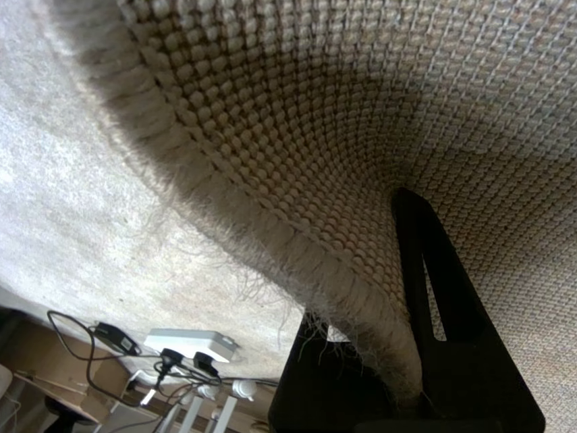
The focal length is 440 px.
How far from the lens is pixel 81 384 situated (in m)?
1.057

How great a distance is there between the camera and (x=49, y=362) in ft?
3.436

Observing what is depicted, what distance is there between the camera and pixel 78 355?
1.054m

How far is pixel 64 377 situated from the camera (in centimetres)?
105.1
